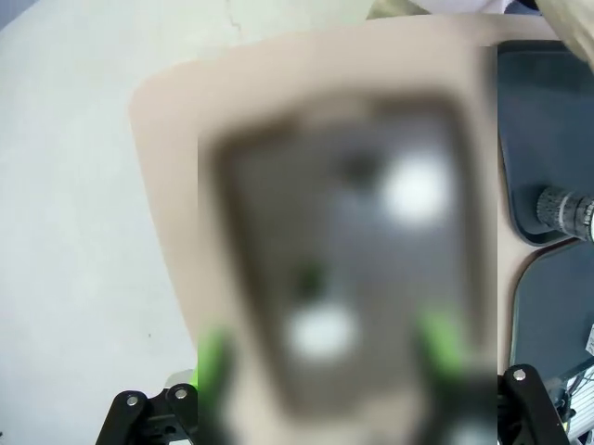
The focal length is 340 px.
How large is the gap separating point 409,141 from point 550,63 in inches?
9.78

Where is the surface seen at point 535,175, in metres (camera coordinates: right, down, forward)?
(0.303, -0.066, 0.348)

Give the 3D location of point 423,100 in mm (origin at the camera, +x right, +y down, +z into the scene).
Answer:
(141, -141, 338)

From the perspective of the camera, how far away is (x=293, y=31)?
1.079ft

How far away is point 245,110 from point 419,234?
0.237 metres

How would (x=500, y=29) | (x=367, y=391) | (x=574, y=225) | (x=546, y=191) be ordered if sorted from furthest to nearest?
(x=367, y=391) > (x=546, y=191) > (x=500, y=29) > (x=574, y=225)

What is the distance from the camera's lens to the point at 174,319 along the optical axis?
40.4 cm

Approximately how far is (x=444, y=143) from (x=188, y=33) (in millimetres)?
319

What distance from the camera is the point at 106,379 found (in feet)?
1.444

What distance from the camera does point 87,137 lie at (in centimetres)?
36.0

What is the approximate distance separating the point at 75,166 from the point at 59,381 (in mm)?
395

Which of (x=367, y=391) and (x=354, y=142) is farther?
(x=367, y=391)

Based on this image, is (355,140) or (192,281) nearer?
(355,140)

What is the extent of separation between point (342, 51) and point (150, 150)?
0.245 m

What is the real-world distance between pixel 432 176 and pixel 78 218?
0.445 meters

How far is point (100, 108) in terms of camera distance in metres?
0.352

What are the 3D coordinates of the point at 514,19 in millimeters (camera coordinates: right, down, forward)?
(281, -268, 308)

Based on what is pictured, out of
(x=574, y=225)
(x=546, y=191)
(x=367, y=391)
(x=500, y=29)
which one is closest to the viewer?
(x=574, y=225)

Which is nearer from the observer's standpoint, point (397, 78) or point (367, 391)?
point (397, 78)

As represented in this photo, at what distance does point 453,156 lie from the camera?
0.348m

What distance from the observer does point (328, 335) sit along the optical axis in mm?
397

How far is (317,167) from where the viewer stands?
1.162 feet

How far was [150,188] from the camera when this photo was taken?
14.52 inches
